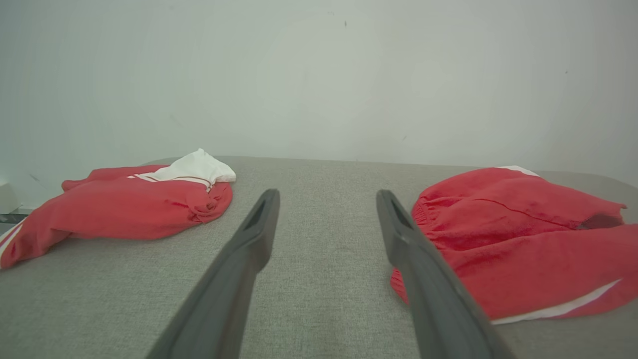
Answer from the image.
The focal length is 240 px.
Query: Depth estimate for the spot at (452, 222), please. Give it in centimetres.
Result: 24.0 cm from the camera.
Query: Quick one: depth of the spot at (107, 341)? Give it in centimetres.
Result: It's about 17.0 cm away.
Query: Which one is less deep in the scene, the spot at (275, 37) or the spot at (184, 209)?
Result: The spot at (184, 209) is the nearer one.
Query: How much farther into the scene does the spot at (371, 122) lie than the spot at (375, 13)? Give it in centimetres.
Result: Just about 10.9 cm.
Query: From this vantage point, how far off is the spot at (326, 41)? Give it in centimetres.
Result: 52.1 cm or so.
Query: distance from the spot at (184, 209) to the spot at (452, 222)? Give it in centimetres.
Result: Close to 28.1 cm.
